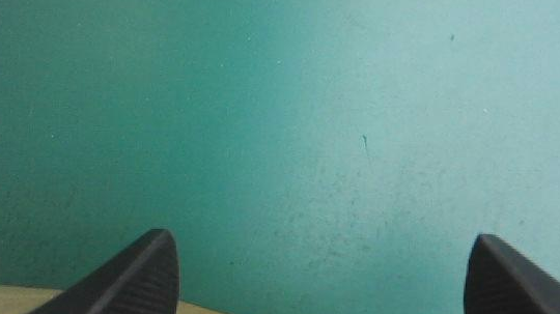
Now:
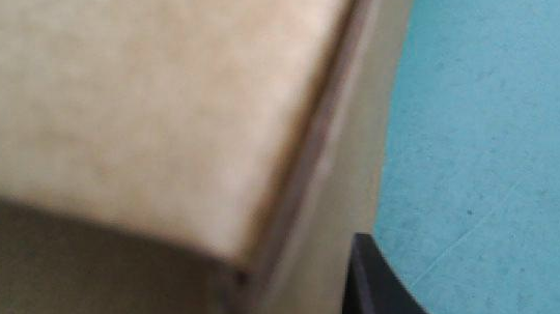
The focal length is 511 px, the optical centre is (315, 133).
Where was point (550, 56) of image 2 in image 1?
[263, 118]
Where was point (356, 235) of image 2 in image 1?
on the gripper
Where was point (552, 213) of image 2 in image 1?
[280, 245]
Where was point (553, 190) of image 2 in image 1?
[279, 227]
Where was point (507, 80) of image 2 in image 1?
[237, 148]
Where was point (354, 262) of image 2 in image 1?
on the gripper
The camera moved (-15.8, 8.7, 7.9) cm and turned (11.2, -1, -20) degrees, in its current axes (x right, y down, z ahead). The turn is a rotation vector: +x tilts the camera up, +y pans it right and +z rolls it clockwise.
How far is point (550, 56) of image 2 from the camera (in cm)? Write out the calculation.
In image 1: (263, 118)
Lens distortion: small
Without the rotation = (263, 118) rotated by (-11.2, 1, 20) degrees = (262, 201)
Shift in x = 262 - 550 = -288 px
Pixels from centre = 262 - 315 = -53 px
Depth = (focal length × move right - pixels from centre × move ahead) / shift = (511 × (-15.8) - (-53) × 7.9) / (-288) = (-8073.8 - (-418.7)) / (-288) = -7655.1 / (-288) = 26.6 cm
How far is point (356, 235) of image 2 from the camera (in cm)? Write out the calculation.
In image 1: it moves with the camera, so can't triangulate
Depth by eye ≈ 11.6 cm
